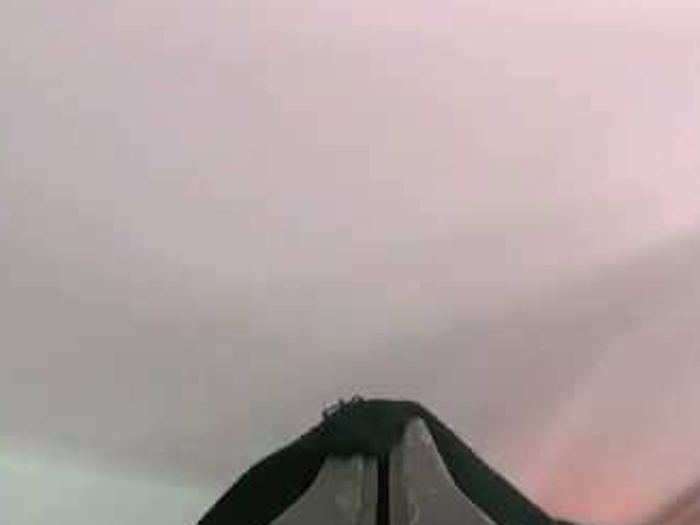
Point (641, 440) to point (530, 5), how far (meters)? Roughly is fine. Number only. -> 0.59
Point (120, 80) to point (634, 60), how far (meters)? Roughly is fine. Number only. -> 0.35
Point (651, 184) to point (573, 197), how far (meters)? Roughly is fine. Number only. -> 0.07
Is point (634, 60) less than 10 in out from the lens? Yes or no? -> No
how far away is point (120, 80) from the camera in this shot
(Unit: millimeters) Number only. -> 536
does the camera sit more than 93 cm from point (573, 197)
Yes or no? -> No
